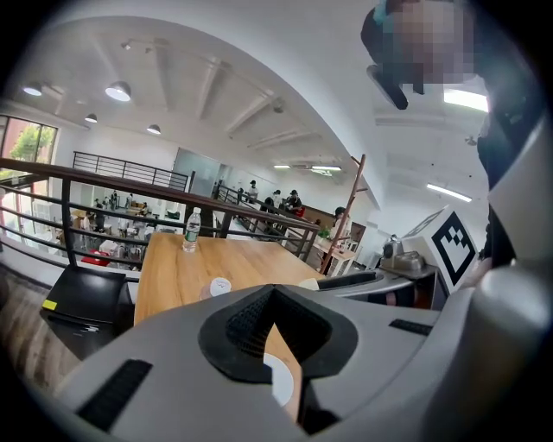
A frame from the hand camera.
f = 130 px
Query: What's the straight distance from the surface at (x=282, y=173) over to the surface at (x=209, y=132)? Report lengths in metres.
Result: About 3.48m
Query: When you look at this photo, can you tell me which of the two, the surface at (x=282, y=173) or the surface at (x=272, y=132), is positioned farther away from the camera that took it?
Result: The surface at (x=282, y=173)
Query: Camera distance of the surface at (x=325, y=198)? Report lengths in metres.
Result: About 4.80m
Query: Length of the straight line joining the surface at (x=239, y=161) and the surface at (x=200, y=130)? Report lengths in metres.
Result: About 2.01m
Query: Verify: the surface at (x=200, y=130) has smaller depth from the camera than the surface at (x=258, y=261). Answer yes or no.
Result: No
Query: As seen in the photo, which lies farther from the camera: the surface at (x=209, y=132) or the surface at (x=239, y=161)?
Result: The surface at (x=239, y=161)
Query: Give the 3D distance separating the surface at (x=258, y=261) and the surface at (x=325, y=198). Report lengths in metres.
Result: About 4.68m
